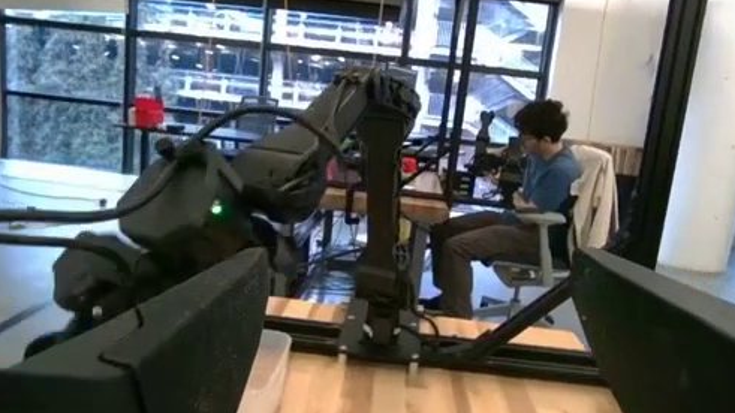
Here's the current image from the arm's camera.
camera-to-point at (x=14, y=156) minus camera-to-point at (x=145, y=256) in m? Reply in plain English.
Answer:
by 4.97 metres
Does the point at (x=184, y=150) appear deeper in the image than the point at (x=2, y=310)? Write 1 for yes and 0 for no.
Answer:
0
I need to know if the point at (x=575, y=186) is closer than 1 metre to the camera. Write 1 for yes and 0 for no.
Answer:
0
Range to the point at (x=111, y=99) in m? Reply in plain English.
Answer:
It's roughly 5.04 metres from the lens.
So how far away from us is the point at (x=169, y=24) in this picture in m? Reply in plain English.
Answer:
I'd estimate 4.84 metres.
